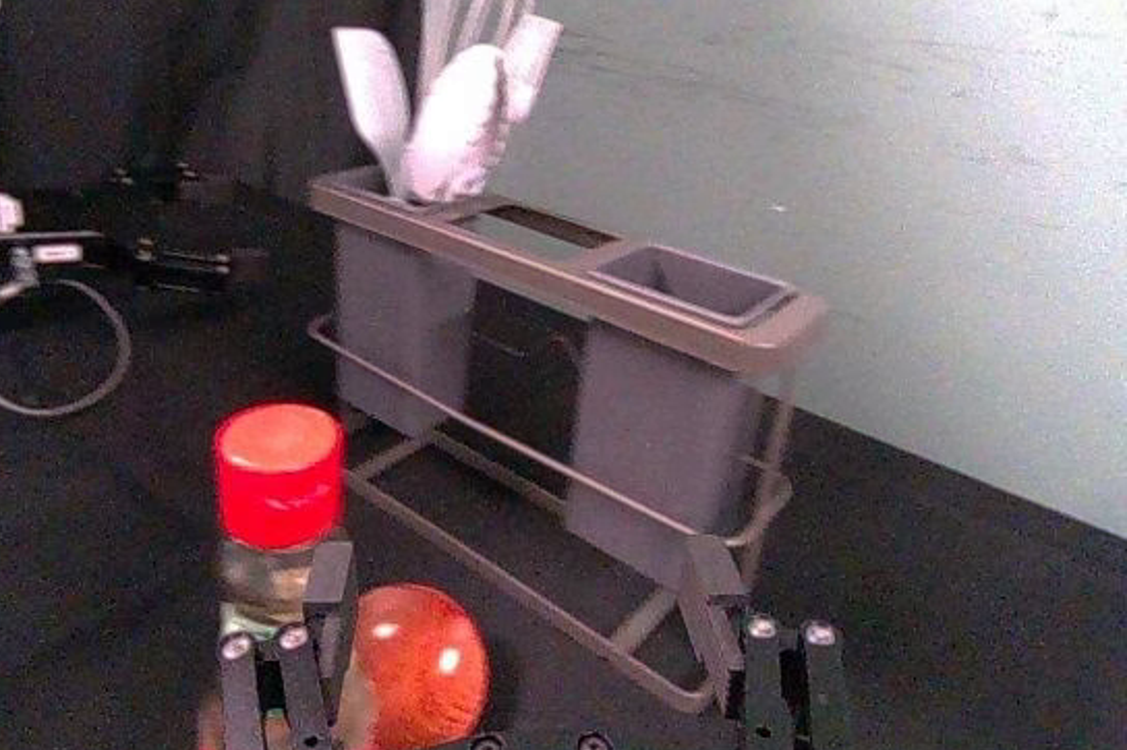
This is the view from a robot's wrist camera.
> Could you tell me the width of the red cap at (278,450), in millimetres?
29 mm
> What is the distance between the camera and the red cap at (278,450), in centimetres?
19.7 cm
